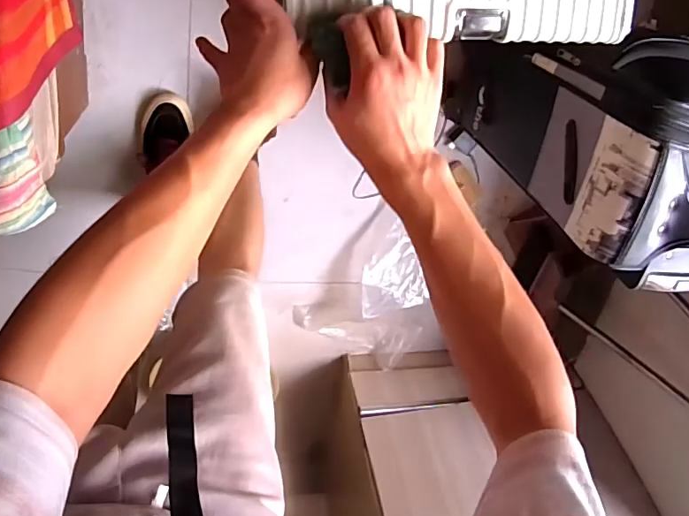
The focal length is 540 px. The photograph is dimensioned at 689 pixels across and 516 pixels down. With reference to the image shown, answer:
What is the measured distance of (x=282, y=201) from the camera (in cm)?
126.4

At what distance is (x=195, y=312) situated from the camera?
2.429 feet

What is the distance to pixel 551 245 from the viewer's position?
145.3 centimetres

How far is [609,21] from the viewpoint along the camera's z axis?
46.5 centimetres

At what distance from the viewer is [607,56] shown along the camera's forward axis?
64.4cm

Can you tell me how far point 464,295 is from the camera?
1.301 feet

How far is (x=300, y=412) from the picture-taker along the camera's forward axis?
62.61 inches

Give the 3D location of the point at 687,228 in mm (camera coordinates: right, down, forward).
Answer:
(459, -20, 618)

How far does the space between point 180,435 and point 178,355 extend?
15.0 centimetres

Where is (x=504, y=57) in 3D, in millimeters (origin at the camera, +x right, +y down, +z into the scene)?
(281, -330, 848)

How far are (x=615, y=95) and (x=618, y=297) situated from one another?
1053 millimetres

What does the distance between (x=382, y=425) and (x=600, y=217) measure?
897 mm

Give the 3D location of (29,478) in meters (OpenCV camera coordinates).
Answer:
(-0.140, 0.110, 0.207)

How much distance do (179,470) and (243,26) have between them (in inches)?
16.71

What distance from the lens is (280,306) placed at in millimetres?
1436

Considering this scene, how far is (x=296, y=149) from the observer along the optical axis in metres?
1.186
